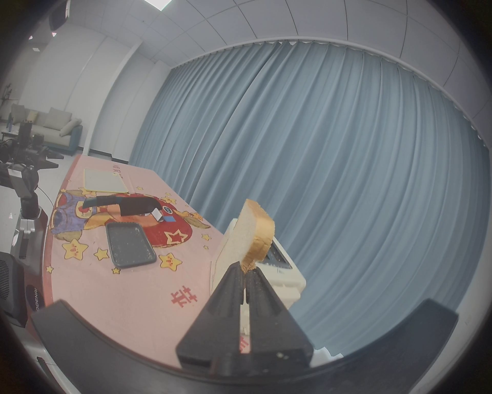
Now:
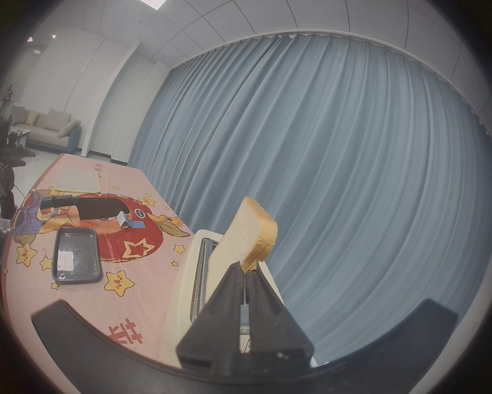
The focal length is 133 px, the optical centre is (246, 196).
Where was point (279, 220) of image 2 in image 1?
[278, 217]
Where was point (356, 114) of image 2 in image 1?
[347, 124]
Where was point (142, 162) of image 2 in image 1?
[145, 162]
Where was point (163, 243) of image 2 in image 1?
[193, 233]
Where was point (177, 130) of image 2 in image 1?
[181, 131]
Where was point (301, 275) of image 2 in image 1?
[298, 263]
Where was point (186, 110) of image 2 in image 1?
[190, 112]
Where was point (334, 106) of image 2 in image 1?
[328, 117]
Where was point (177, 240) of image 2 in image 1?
[202, 230]
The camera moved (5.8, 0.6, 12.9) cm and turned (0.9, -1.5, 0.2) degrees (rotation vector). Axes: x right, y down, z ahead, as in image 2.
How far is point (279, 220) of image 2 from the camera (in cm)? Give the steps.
Match in image 1: (278, 217)
Lens distortion: small
With the camera's turn undone = (278, 217) rotated by (-0.9, 1.5, -0.2) degrees = (282, 219)
Parallax in x = 282 − 279 = 3 px, too small to triangulate
Estimated depth ≈ 78.9 cm
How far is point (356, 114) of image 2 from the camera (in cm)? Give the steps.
Match in image 1: (347, 124)
Lens distortion: too large to triangulate
Estimated depth ≈ 59.1 cm
